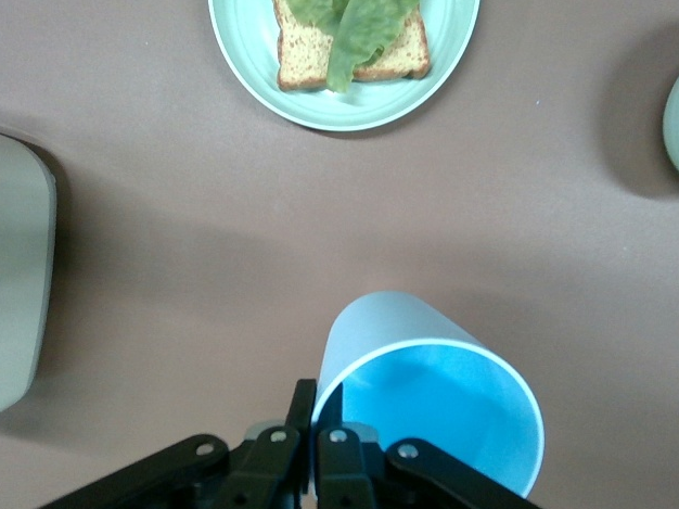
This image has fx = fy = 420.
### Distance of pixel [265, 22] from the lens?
Estimated at 0.330 m.

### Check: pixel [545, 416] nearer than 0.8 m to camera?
Yes

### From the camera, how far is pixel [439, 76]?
0.315 m from the camera.

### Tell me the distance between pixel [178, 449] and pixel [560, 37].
~0.374 m

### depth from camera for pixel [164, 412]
Approximately 0.404 m.

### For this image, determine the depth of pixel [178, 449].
That's 0.109 m.

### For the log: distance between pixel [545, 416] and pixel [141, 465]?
Straight line: 0.378 m.

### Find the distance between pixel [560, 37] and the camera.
That's 0.324 m.

